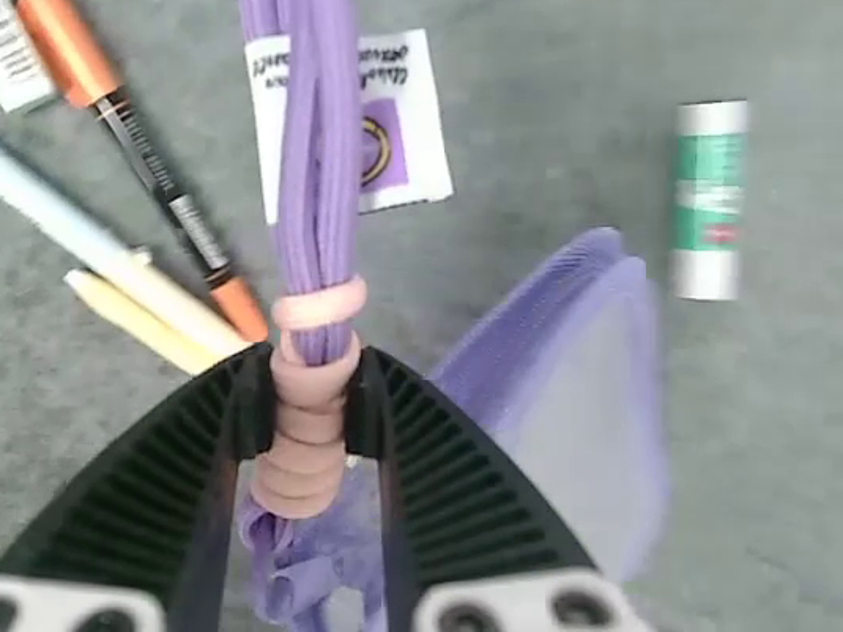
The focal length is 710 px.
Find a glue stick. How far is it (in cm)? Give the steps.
Location: (709, 199)
Opposite edges: (704, 300), (713, 102)
Size in pixels = √((713 − 704)² + (300 − 102)²) = 198 px
Real size ≈ 8.4 cm
Distance = focal length × real size ÷ size in pixels = 710 × 8.4 ÷ 198 = 30.1 cm
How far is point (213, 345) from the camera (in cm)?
25.7
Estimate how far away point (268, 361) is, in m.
0.126
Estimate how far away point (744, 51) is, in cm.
30.6
